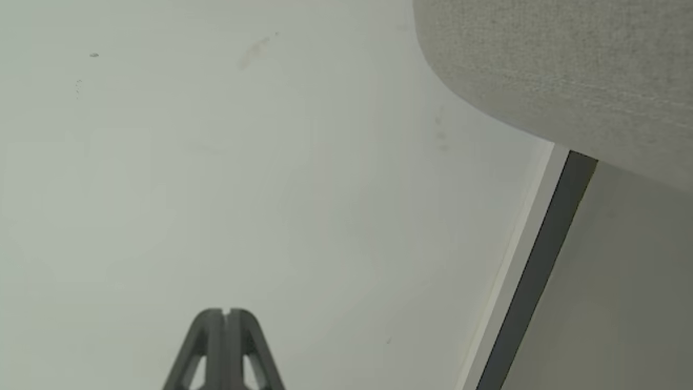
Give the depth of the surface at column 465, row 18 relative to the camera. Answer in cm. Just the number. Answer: 36.1
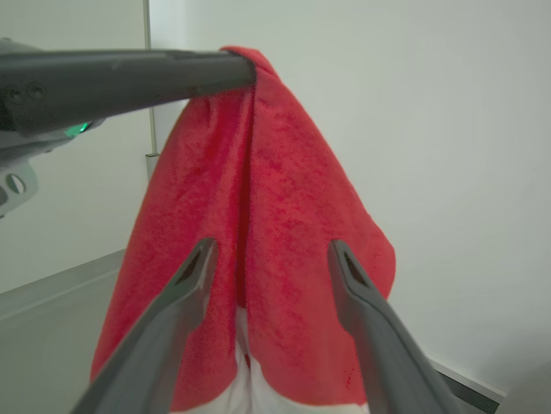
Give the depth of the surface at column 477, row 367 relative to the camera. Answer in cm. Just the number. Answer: 57.6
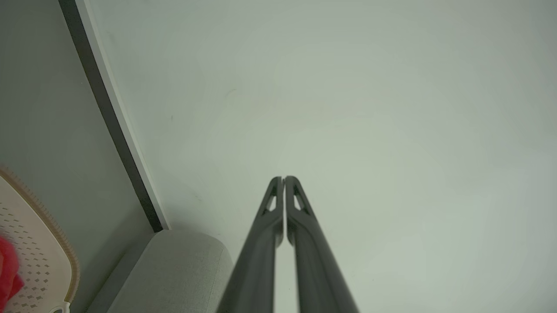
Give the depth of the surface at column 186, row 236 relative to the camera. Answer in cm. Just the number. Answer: 67.5
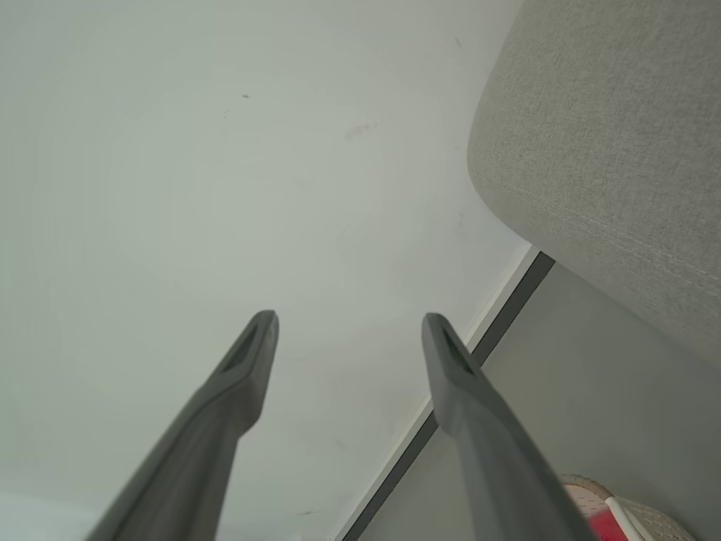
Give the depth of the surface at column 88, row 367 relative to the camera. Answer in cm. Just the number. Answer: 67.8
